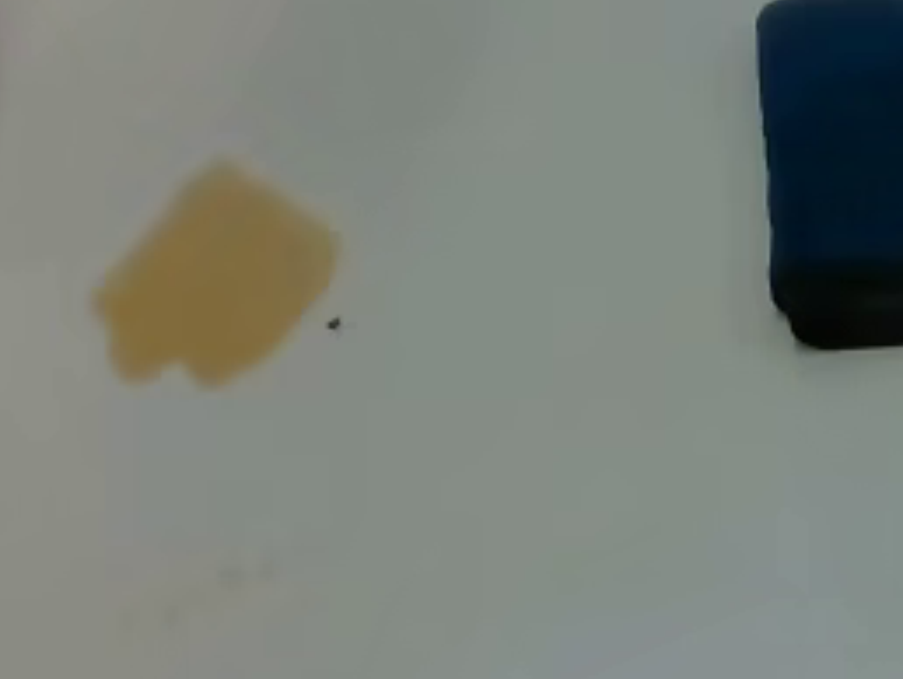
Operator: Depth of the stain seen at 236,260 from the viewer?
A) 22.6 centimetres
B) 60.6 centimetres
C) 37.0 centimetres
D) 13.8 centimetres
Robot: B
Operator: How wide must the gripper open to fit around the stain seen at 236,260?
A) 6.9 centimetres
B) 3.8 centimetres
C) 12.4 centimetres
Robot: A
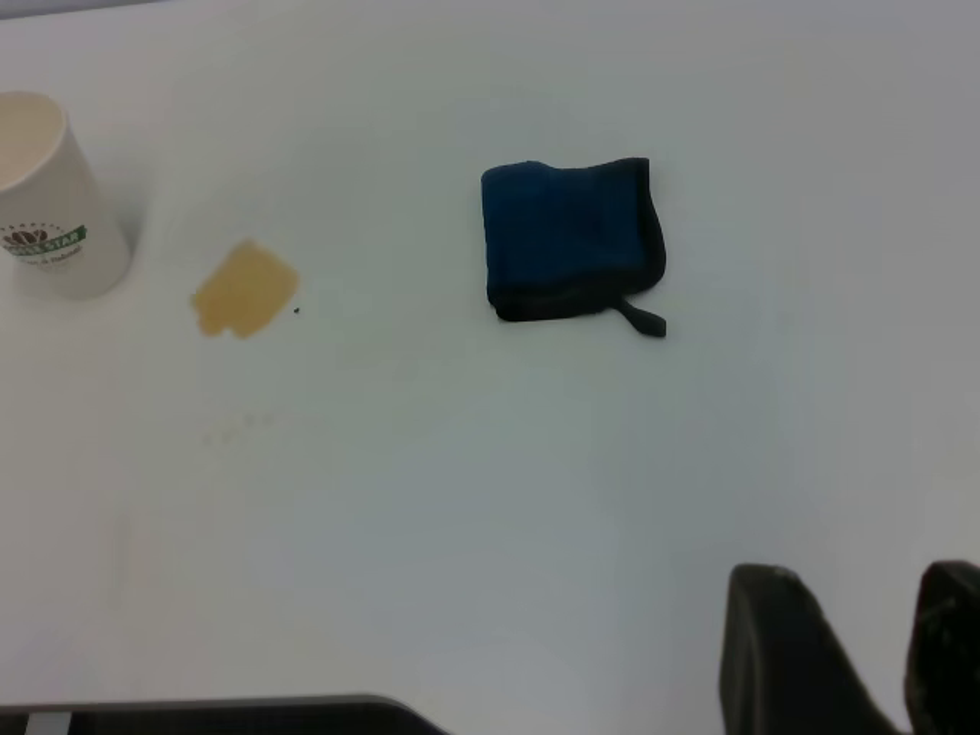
Operator: Depth of the stain seen at 253,284 from the viewer?
A) 125.3 centimetres
B) 60.6 centimetres
C) 29.3 centimetres
Robot: B
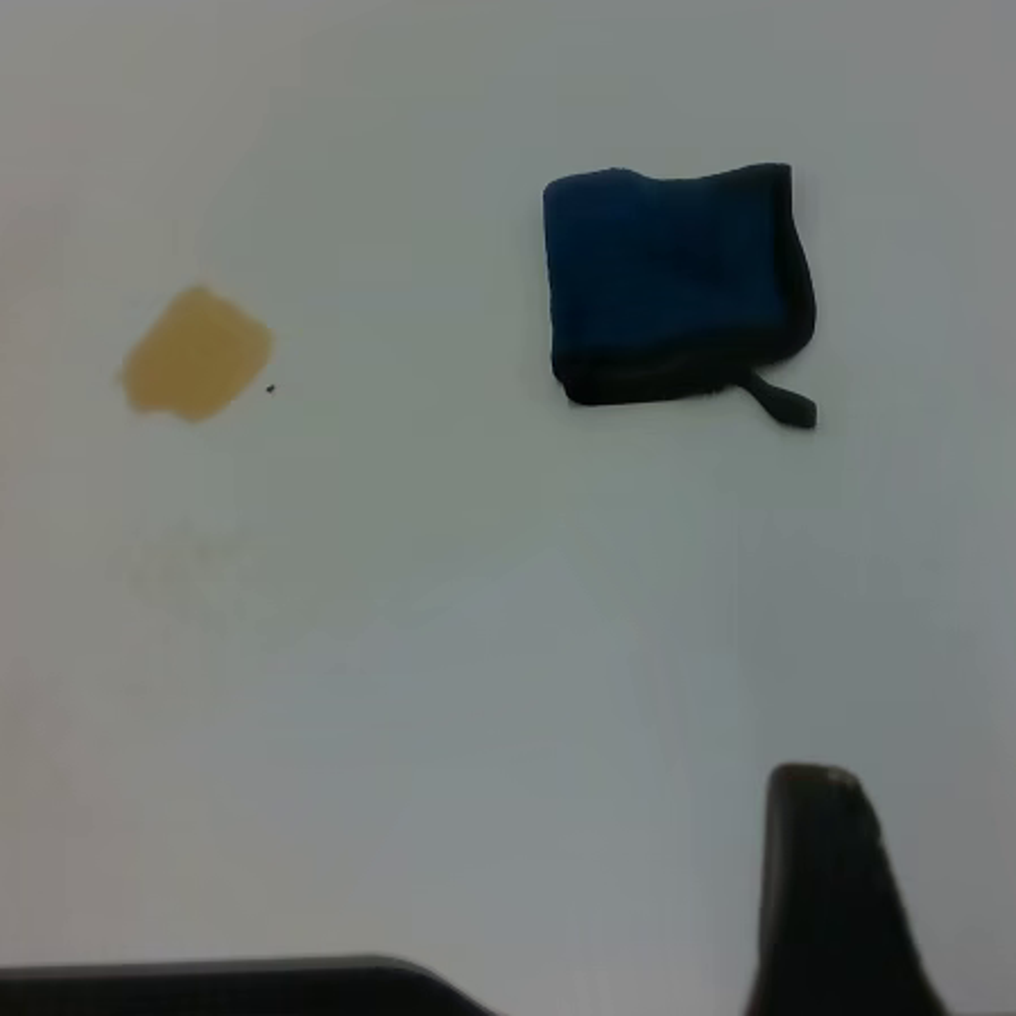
Operator: Depth of the stain seen at 207,349 from the viewer?
A) 60.6 centimetres
B) 124.0 centimetres
Robot: A
